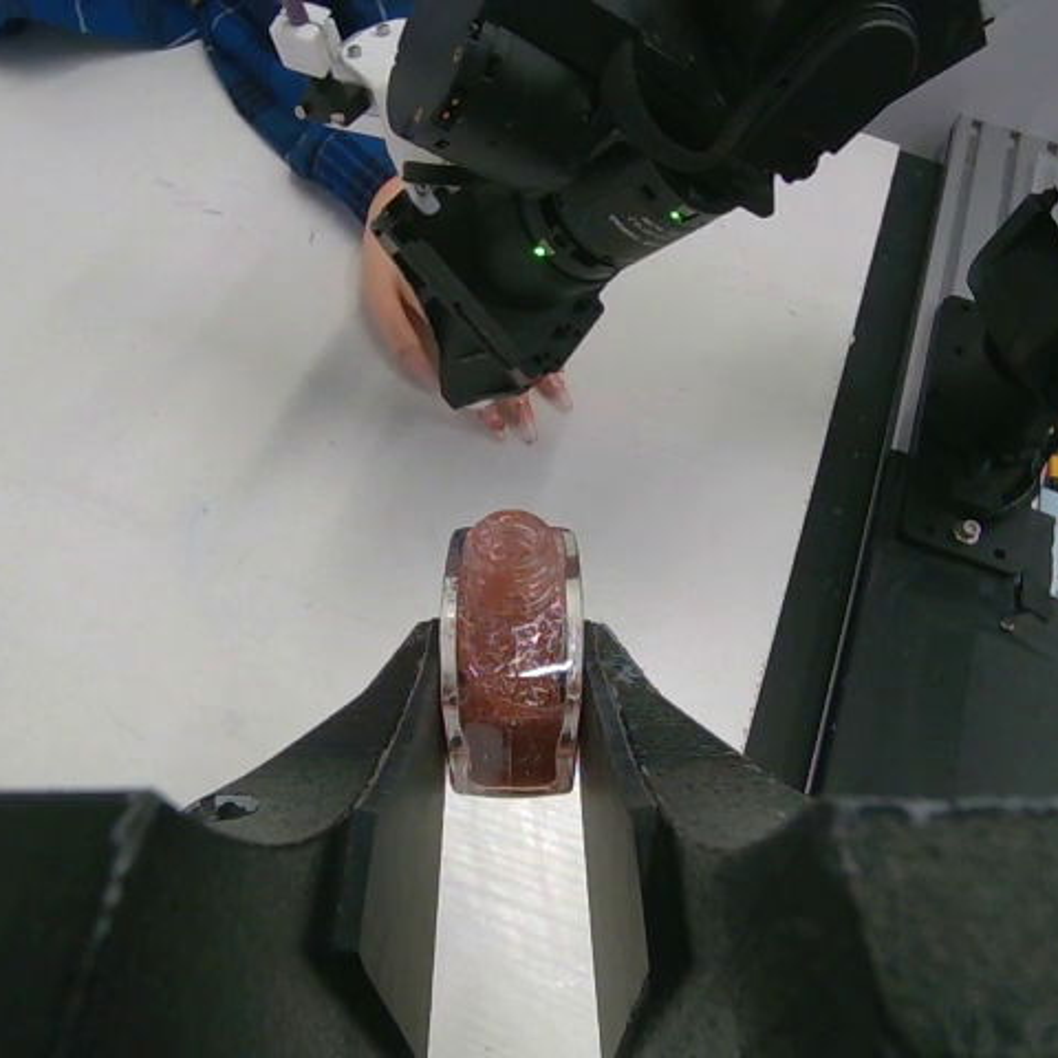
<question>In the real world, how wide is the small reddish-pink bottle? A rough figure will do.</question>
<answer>2 cm.</answer>
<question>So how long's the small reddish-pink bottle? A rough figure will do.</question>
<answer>5 cm.</answer>
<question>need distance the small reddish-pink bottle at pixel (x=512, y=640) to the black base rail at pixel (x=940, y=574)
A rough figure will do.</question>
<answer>41 cm.</answer>
